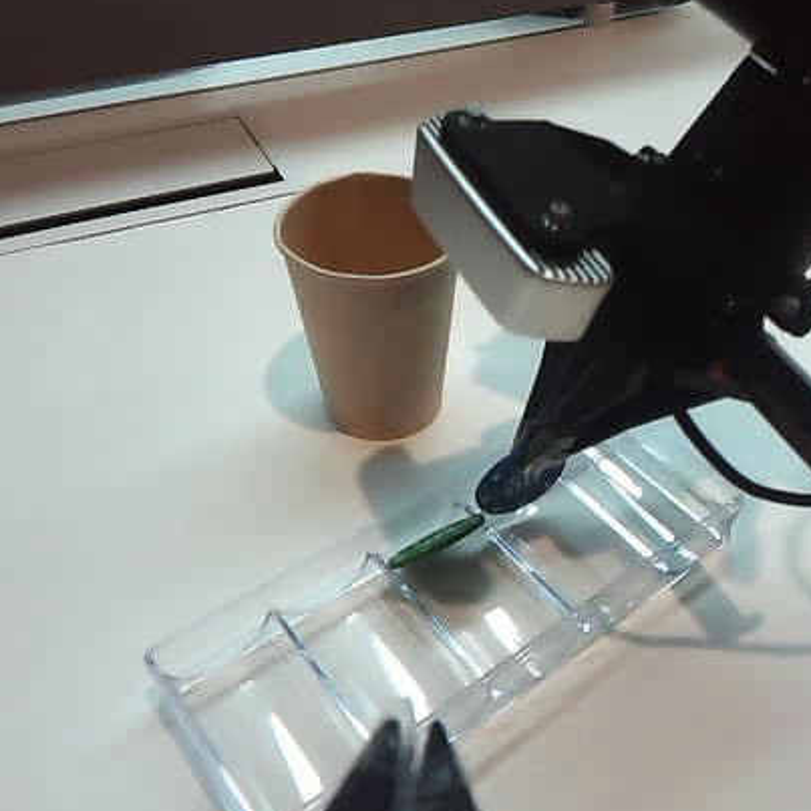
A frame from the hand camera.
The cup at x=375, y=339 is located 26 centimetres from the end effector's fingertips.
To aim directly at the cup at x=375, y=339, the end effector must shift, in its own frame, down.
